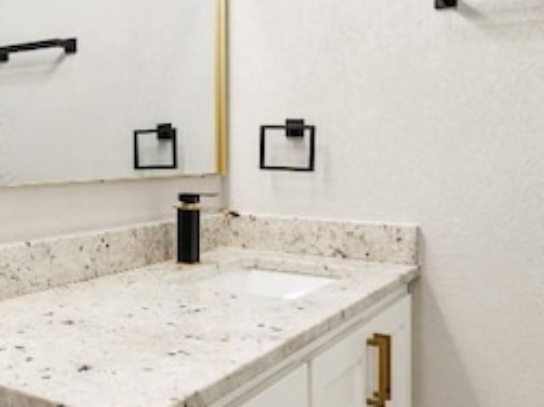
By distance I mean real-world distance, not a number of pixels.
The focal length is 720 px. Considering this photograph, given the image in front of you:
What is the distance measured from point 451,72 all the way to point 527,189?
0.31 m

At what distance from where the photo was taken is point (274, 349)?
1033 mm

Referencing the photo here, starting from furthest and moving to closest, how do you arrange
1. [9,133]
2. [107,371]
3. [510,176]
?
[510,176] > [9,133] > [107,371]

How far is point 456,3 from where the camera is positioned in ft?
5.80

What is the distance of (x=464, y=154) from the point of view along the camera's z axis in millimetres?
1783

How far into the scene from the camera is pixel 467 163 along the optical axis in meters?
1.78

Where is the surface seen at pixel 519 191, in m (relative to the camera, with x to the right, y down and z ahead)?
(0.53, -0.03, 1.74)

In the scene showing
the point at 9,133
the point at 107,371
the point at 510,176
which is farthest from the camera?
the point at 510,176

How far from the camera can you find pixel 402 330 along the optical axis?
1.73 metres

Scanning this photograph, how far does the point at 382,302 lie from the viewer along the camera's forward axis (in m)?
1.59

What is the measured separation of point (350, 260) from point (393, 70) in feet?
1.57

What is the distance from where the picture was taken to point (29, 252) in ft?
4.37

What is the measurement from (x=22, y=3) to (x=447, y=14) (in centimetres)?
98

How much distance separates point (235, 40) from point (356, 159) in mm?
485

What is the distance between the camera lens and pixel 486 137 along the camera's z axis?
1763 millimetres

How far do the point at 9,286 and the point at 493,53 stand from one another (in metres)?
1.18

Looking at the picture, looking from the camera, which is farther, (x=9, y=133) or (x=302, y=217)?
(x=302, y=217)

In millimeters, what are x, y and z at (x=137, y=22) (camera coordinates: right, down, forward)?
(-333, -447, 1746)

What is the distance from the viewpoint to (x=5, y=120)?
51.4 inches

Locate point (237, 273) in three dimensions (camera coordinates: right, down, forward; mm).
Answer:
(-92, 174, 1796)

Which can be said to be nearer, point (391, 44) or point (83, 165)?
point (83, 165)

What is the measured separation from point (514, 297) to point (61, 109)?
109 centimetres

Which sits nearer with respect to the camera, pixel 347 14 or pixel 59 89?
pixel 59 89
